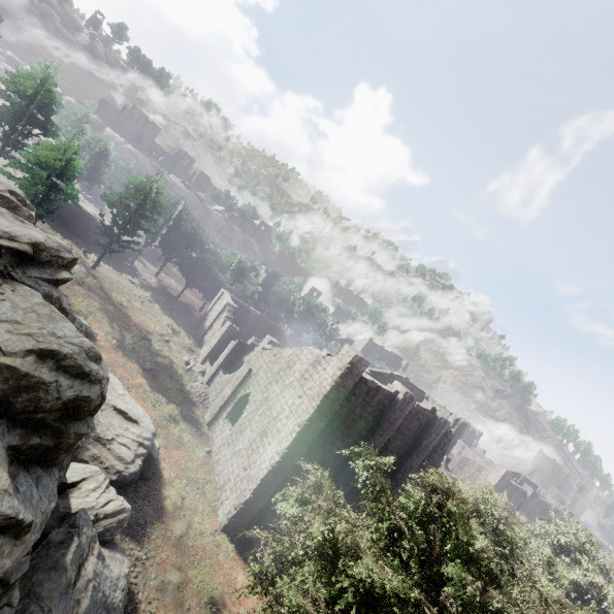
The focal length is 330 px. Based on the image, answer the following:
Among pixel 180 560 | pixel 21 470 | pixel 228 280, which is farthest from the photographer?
pixel 228 280

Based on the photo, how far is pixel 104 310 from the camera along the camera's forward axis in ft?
96.5

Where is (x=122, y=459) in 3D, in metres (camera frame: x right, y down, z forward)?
(-8.62, 7.11, 15.70)

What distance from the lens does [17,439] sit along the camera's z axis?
5.81m

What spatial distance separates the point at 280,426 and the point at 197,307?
4178 centimetres

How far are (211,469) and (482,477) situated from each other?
34.1 metres

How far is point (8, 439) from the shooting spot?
5.60 metres

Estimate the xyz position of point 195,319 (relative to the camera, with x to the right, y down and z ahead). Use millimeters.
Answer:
(-16704, 1821, 49738)

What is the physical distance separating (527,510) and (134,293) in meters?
52.4

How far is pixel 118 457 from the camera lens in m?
15.7

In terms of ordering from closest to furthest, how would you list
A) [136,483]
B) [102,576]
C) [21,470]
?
[21,470]
[102,576]
[136,483]

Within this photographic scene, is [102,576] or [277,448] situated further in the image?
[277,448]

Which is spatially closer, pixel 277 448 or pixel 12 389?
pixel 12 389

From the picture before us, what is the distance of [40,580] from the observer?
8.80 meters

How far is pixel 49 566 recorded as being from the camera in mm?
9178

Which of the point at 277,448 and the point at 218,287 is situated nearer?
the point at 277,448

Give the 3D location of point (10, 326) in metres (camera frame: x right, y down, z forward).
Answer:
(-5.34, 0.35, 6.04)

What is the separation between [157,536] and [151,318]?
78.8 feet

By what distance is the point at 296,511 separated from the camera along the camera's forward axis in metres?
14.6

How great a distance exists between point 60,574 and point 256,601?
37.8ft

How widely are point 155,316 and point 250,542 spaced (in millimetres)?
25309

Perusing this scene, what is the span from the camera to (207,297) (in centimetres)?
5130

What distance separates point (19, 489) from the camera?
5537 millimetres
